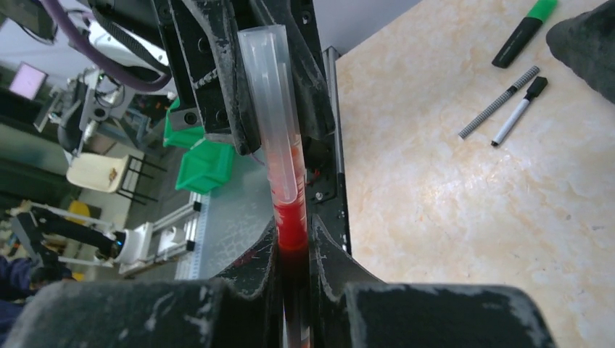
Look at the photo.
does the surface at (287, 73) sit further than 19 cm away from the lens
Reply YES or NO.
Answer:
NO
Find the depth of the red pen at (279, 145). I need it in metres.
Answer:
It's 0.082 m away.
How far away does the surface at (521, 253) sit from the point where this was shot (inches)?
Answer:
Maybe 14.2 in.
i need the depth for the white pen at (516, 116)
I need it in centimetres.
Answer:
41.2 cm from the camera.
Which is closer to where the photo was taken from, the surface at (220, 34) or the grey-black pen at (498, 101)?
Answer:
The surface at (220, 34).
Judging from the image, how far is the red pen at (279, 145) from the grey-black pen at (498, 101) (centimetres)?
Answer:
They're about 46.1 cm apart.
